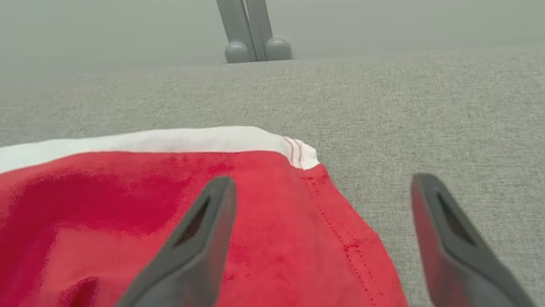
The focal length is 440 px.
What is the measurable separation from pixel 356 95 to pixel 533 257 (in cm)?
15.8

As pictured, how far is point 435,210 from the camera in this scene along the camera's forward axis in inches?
3.54

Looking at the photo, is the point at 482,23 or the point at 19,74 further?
the point at 19,74

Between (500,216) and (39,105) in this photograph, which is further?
(39,105)

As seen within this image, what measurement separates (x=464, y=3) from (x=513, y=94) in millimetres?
390

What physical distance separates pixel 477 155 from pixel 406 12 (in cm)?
45.2

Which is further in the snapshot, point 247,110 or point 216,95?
point 216,95

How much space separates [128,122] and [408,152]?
0.196m

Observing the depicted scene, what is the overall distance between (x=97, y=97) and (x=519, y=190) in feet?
1.043

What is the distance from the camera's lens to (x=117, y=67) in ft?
2.514

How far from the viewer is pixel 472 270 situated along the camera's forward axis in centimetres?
7.6

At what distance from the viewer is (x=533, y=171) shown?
0.708 feet

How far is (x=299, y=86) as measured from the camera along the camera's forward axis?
0.326 m

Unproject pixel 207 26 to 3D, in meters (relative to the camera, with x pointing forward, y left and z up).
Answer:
(0.692, 0.100, 0.199)

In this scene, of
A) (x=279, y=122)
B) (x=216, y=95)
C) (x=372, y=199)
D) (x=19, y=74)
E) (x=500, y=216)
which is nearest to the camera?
(x=500, y=216)

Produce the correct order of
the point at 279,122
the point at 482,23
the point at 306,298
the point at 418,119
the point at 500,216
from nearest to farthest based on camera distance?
the point at 306,298 → the point at 500,216 → the point at 418,119 → the point at 279,122 → the point at 482,23

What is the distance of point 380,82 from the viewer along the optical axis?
31.5cm

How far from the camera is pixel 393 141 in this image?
0.828 feet

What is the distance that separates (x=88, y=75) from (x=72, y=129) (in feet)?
0.343

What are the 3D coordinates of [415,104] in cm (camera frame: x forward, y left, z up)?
(28.1, -9.4, 3.2)

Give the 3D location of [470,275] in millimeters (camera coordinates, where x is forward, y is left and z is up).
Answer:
(76, -35, -22)

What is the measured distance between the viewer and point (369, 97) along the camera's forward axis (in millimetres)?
298

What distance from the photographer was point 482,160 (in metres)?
0.228
